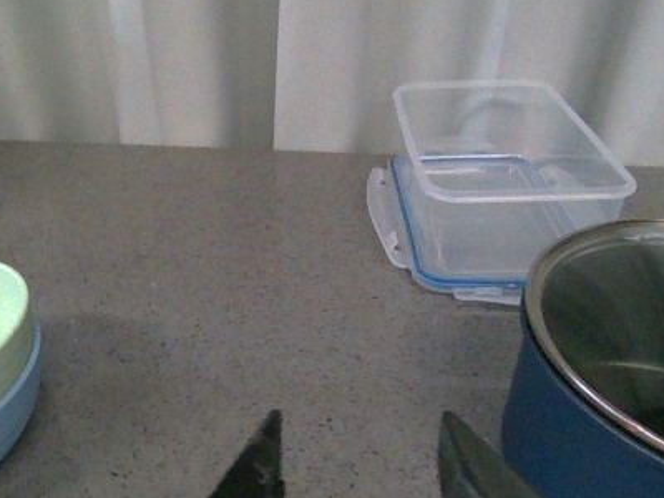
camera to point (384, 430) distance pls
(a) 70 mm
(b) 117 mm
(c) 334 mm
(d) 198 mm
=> (c)
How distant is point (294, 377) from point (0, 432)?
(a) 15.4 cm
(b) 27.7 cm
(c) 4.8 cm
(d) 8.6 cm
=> (a)
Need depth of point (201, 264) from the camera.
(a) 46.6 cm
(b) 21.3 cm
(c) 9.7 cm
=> (a)
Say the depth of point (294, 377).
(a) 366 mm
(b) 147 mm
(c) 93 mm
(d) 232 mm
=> (a)
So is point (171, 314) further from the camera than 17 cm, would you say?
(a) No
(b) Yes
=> (b)
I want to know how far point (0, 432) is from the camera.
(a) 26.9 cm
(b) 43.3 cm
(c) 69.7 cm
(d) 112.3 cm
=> (a)
